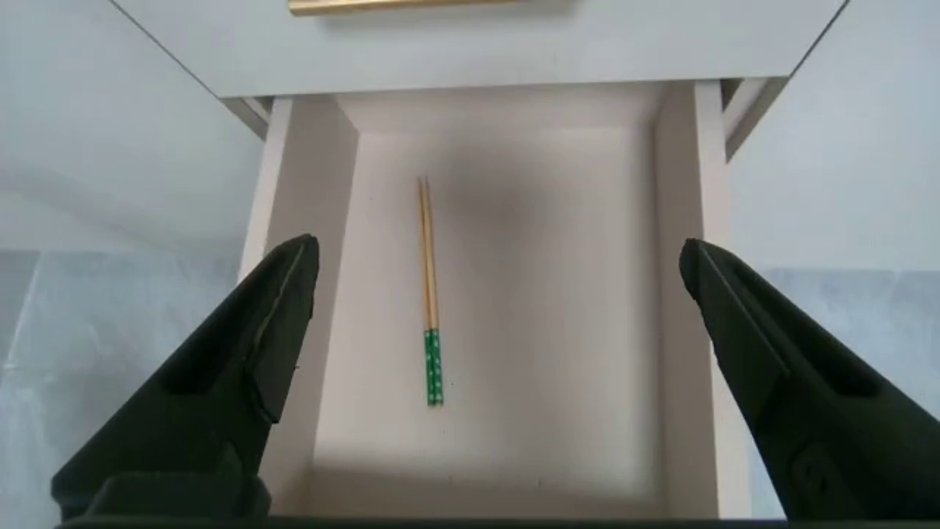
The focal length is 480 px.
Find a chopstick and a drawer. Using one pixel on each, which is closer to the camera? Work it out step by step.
Chopstick: pixel (432, 331), depth ≈ 47.7 cm
Drawer: pixel (256, 50), depth ≈ 28.3 cm
Compare the depths: 28.3 < 47.7
Closer: drawer
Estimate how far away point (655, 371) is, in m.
0.429
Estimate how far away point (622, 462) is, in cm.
41.3
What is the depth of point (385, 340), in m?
0.488
